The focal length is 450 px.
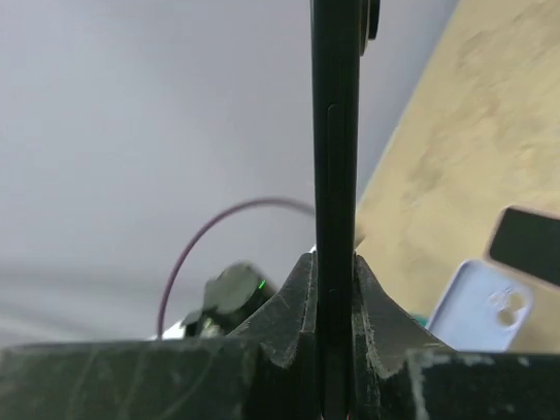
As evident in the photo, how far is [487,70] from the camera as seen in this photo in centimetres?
61.7

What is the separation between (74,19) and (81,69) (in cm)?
7.2

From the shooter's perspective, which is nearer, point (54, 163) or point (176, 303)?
point (54, 163)

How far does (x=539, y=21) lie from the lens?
21.71 inches

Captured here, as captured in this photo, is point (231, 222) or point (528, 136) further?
point (231, 222)

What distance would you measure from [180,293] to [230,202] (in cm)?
20.7

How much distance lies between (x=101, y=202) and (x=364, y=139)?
1.592 ft

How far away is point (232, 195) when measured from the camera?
847 mm

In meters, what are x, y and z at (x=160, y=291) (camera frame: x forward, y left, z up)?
(0.891, 0.225, -0.155)

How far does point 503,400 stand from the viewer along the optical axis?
3.0cm

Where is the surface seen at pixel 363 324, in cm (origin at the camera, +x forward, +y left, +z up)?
(8.7, -1.7, -2.3)

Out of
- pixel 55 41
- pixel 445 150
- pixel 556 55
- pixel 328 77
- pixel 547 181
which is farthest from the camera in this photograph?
pixel 55 41

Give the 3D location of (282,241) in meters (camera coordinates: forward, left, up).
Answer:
(0.903, -0.006, -0.064)

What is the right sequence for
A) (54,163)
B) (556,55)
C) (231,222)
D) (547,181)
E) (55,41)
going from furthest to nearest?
(231,222)
(54,163)
(55,41)
(556,55)
(547,181)

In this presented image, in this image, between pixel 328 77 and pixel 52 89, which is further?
pixel 52 89

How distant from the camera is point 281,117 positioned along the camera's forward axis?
0.811 metres

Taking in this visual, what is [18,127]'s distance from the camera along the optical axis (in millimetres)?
746

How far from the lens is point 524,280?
45.6cm

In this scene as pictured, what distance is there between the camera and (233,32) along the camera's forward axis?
0.745 metres

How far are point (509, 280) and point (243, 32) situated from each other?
1.837ft

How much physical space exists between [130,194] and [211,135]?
0.568 feet

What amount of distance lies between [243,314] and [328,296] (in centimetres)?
35.2

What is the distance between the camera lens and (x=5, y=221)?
79.4 cm
